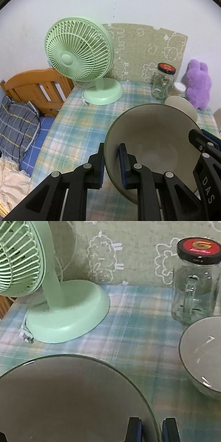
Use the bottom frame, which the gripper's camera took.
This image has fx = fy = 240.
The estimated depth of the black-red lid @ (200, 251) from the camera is 305 millimetres.
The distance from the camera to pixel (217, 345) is 305 millimetres.
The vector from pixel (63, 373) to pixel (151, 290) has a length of 362 millimetres.
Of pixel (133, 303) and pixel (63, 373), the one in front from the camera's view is pixel (63, 373).
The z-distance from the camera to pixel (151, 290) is 474 millimetres.
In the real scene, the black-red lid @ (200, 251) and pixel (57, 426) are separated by 288 millimetres, point to point.
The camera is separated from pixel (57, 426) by 156 millimetres.
